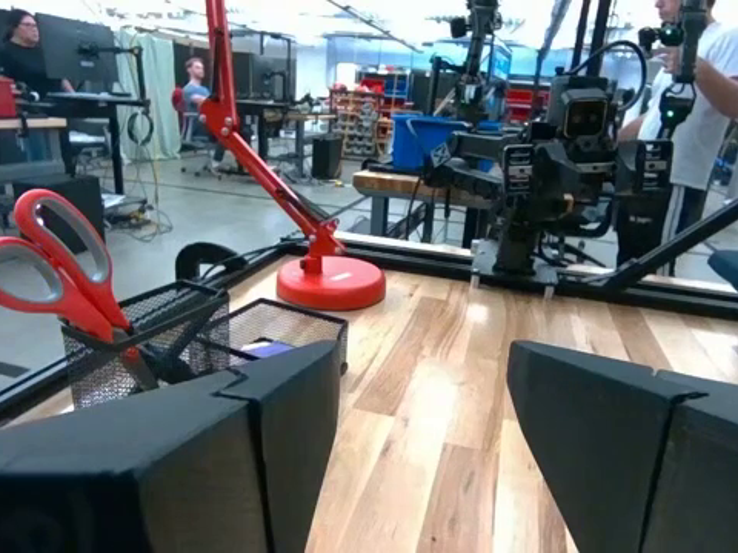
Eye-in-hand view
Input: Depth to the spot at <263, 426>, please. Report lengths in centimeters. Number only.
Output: 6.3
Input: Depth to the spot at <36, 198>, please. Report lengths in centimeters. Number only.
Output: 28.3
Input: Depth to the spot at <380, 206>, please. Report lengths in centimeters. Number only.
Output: 187.6
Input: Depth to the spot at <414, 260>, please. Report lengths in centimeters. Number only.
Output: 79.6
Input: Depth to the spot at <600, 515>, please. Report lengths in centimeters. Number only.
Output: 7.3
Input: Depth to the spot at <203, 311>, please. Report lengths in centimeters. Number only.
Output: 36.5
